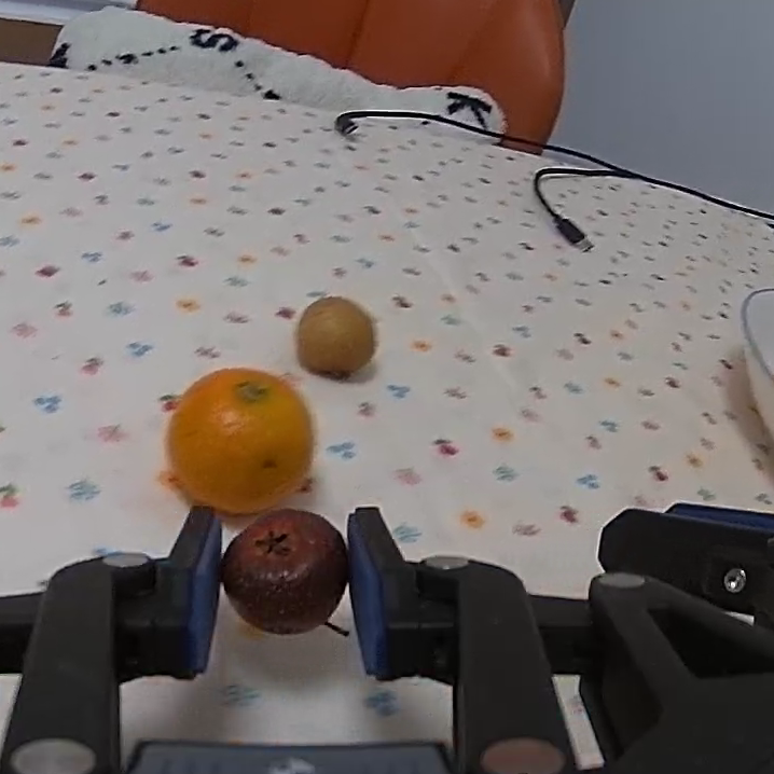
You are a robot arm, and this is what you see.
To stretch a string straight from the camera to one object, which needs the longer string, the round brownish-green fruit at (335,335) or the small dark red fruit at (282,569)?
the round brownish-green fruit
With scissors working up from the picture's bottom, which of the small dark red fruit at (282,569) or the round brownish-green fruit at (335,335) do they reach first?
the small dark red fruit
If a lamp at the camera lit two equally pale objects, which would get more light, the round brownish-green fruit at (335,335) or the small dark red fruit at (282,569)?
the small dark red fruit
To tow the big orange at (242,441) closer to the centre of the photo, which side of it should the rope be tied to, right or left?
right
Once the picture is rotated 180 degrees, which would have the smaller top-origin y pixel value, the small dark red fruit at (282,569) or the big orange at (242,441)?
the small dark red fruit
